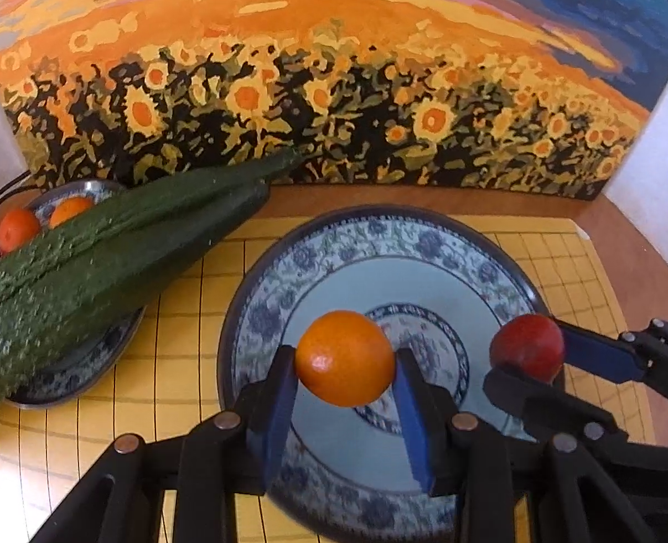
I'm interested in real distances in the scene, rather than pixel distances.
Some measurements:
measured distance the spot at (288, 281) to the spot at (609, 225): 319 mm
depth order the spot at (286, 76) vs the spot at (348, 453) - farther: the spot at (286, 76)
nearest pick (the spot at (356, 72), the spot at (609, 225)): the spot at (356, 72)
